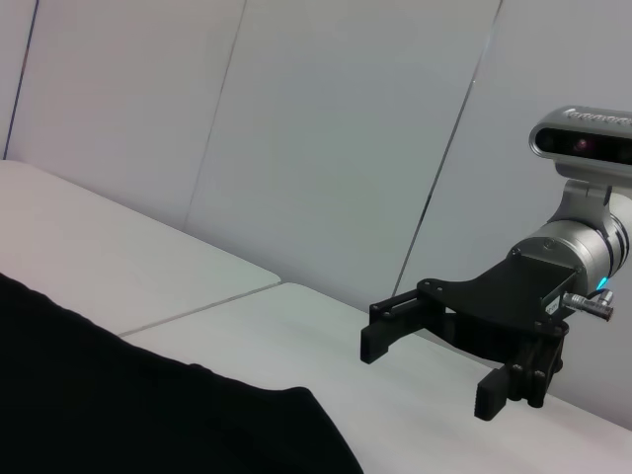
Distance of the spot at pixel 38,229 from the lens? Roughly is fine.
0.79 m
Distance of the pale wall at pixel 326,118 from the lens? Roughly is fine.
0.93 m
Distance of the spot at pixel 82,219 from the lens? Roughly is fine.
0.90 m
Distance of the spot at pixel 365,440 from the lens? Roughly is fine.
0.54 m
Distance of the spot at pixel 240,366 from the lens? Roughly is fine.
0.60 m
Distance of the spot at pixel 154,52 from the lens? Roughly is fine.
1.01 m
